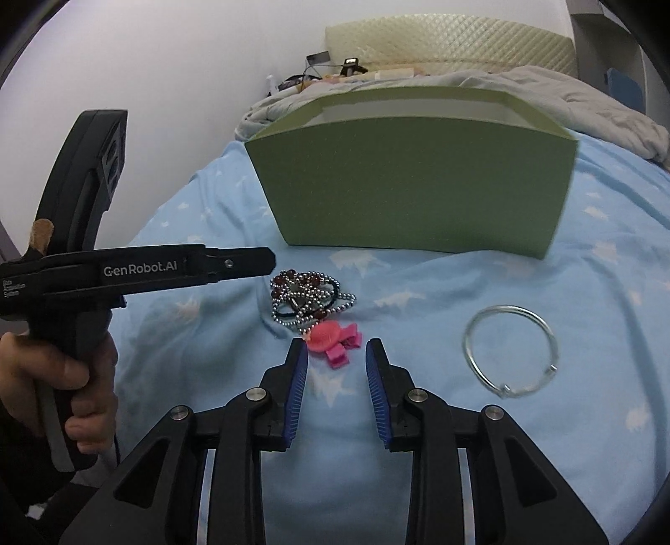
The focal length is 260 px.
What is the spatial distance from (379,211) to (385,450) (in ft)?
0.506

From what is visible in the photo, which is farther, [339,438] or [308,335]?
[308,335]

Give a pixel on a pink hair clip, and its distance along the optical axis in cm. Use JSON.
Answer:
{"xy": [335, 342], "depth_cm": 14.6}

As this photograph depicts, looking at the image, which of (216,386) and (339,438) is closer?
(339,438)

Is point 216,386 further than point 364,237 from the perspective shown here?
No

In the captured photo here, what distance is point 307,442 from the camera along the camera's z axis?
11.2cm

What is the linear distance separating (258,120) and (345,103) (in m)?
0.533

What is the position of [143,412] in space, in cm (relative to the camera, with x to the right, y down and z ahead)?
(-14.6, 10.2, 13.9)

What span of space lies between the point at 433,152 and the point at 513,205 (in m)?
0.066

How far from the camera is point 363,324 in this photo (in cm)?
15.8

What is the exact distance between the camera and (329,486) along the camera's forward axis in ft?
0.303

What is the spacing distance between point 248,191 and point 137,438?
1.151 ft

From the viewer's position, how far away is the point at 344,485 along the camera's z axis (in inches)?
3.60

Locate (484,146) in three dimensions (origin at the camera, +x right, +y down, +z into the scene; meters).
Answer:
(0.091, -0.080, 0.120)

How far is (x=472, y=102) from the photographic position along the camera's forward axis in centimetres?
21.2

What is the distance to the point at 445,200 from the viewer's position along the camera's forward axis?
0.157 m

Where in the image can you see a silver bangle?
[511,350]

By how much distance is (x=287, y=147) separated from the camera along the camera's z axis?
0.538ft

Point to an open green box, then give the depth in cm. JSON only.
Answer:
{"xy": [413, 185], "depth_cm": 15.9}

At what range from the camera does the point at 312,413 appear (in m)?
0.124
